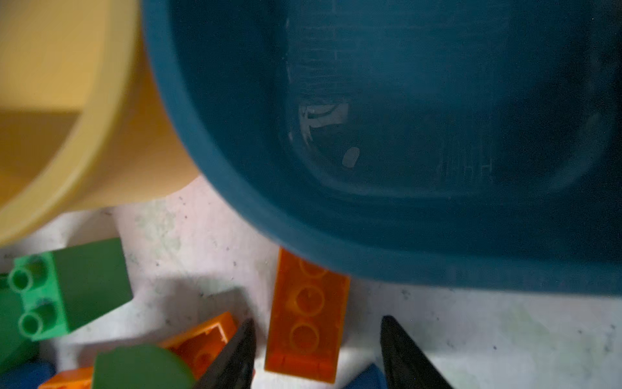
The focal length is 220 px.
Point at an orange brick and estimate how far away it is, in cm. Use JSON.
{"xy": [197, 346], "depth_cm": 10.4}
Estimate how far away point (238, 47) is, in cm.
6.2
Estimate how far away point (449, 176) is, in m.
0.097
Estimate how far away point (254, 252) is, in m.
0.108
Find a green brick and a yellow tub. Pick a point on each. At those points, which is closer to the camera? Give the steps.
Green brick: at (72, 284), depth ~ 9.0 cm
Yellow tub: at (91, 149), depth ~ 4.2 cm
Comparison: 4.2 < 9.0
Closer: yellow tub
